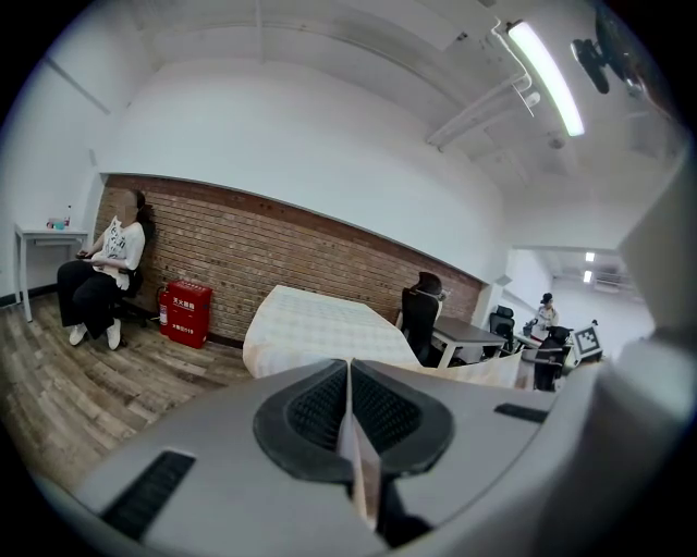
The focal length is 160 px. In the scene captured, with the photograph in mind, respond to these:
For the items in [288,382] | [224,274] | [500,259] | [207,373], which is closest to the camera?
[288,382]

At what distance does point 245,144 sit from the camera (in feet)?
3.413

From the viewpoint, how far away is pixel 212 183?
1040mm

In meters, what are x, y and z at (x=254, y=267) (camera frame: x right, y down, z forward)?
(-0.824, -0.102, 1.343)

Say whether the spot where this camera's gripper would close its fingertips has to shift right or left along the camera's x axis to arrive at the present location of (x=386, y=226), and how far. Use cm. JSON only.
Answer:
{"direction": "right", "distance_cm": 36.5}

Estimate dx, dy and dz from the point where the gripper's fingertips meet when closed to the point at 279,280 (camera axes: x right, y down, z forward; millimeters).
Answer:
(-626, -39, 1320)

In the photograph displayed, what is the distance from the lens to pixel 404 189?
1.535 m

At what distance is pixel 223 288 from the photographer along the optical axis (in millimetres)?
1273

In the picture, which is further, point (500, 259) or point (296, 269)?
point (500, 259)

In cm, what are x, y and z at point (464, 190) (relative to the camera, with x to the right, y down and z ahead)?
(156.5, -117.9, 178.4)

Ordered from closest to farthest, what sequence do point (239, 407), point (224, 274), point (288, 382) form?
1. point (239, 407)
2. point (288, 382)
3. point (224, 274)

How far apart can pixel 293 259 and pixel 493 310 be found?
3.180m

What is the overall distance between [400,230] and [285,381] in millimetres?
1707

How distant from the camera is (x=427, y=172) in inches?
62.47

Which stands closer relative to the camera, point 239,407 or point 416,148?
point 239,407

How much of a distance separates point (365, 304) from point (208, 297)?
4.943ft

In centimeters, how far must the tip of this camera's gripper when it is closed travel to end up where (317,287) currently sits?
147.0

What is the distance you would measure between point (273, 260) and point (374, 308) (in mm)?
1128

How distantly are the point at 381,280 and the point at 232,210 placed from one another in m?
1.592

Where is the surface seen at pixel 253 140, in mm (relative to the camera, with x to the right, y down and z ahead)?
(-810, -1187, 1053)

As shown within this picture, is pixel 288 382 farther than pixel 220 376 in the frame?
No

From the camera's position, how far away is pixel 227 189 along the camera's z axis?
115.8cm

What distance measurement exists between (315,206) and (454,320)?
2.227 meters

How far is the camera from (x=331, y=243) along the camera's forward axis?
4.998 ft

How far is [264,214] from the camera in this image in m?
1.302

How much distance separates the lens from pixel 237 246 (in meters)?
1.274

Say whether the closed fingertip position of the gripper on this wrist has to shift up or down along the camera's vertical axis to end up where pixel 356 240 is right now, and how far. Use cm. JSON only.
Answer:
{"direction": "up", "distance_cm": 42.4}
